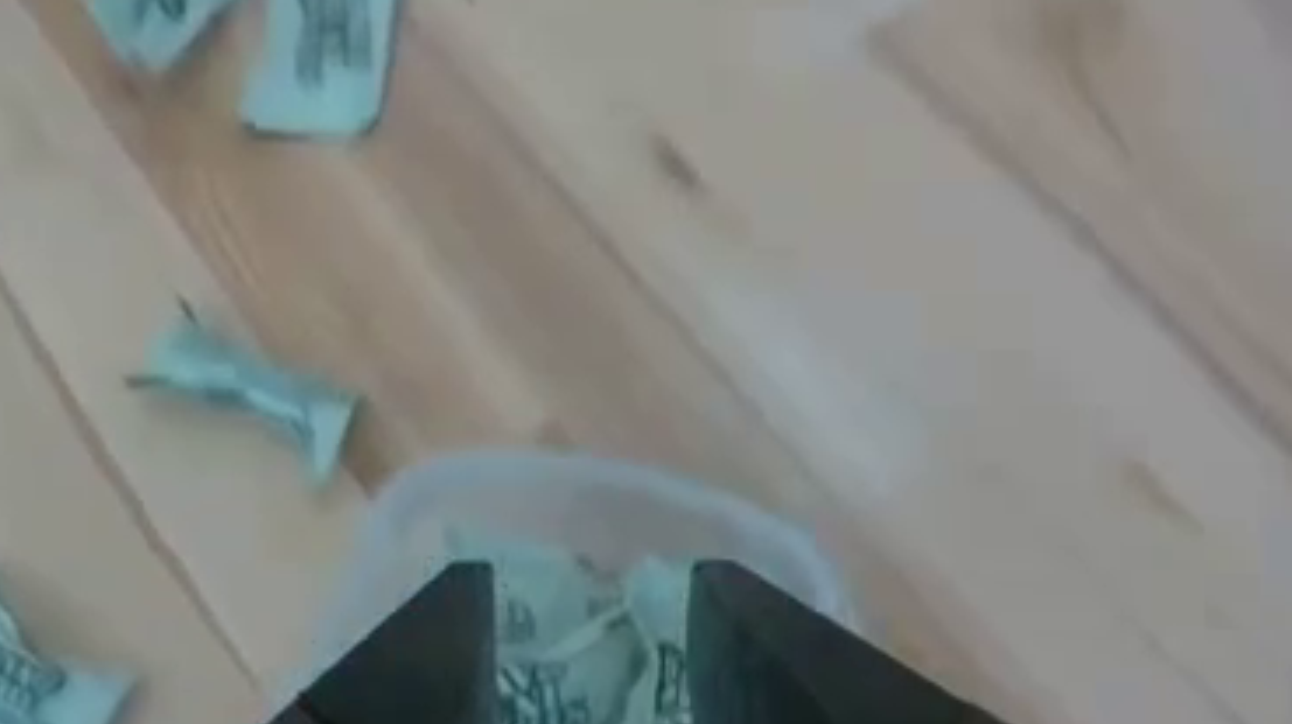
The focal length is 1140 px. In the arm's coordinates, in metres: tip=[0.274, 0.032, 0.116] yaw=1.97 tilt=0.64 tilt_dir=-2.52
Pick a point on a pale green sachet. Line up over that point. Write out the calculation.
Pale green sachet: at (40, 704)
Where the gripper would land: (632, 651)
Offset right in the picture ≈ -0.133 m
Offset up in the picture ≈ -0.008 m
Picture right, in the arm's axes = (cos(yaw), sin(yaw)) = (cos(1.97), sin(1.97)) = (-0.389, 0.921)
Picture up, in the arm's axes = (-sin(yaw), cos(yaw)) = (-0.921, -0.389)
Move = offset right × picture right + offset up × picture up = -0.133 × (-0.389, 0.921) + (-0.008) × (-0.921, -0.389) = (0.059, -0.119) m
Target = tip + move = (0.274, 0.032) + (0.059, -0.119) = (0.333, -0.087) m
Distance to move = √(0.059² + (-0.119)²) = 0.133 m
Lined up already (within 0.02 m)? 0.133 ≥ 0.02, so no
